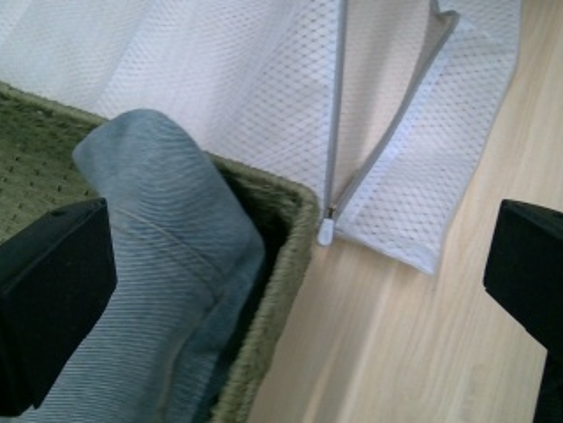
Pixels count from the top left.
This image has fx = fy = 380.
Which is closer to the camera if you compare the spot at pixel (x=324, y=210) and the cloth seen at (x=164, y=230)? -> The cloth seen at (x=164, y=230).
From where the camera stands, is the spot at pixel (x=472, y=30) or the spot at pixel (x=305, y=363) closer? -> The spot at pixel (x=305, y=363).
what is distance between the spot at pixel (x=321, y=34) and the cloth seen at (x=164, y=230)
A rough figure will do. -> Roughly 17 centimetres.
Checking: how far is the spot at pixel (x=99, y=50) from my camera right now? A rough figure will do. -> Roughly 35 centimetres.
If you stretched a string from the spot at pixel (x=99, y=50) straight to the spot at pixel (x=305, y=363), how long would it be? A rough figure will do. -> Roughly 33 centimetres.
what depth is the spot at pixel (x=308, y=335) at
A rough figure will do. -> Roughly 27 centimetres.
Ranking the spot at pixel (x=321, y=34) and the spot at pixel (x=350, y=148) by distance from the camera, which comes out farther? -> The spot at pixel (x=350, y=148).
